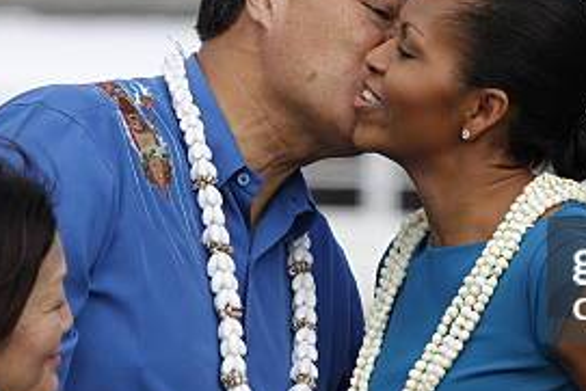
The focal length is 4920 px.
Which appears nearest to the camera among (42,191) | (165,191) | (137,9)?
(42,191)

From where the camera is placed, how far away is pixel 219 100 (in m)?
7.70

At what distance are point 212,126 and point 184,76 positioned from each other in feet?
0.45

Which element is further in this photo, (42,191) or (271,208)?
(271,208)

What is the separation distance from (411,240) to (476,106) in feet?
1.23

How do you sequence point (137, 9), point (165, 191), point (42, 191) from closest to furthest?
point (42, 191)
point (165, 191)
point (137, 9)

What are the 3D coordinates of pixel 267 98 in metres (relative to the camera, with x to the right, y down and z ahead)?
(-0.04, -0.15, 7.69)

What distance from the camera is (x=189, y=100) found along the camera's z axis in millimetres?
7617

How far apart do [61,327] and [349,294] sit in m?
1.71

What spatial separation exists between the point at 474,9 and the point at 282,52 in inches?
28.9

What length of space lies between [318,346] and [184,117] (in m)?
0.42

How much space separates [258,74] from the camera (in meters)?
7.72

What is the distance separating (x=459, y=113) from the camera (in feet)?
23.0

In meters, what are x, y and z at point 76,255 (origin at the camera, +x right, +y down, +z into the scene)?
(-0.31, 0.09, 6.97)

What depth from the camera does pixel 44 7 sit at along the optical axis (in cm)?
2824

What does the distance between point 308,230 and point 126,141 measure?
2.04 ft

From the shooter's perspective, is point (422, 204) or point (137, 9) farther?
point (137, 9)

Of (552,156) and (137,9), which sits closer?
(552,156)

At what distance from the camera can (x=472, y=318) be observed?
22.4ft

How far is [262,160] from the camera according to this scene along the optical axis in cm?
765

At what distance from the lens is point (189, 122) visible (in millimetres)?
7544

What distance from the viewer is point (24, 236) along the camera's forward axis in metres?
6.08

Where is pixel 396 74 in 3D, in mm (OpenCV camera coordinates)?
(150, -176, 7127)
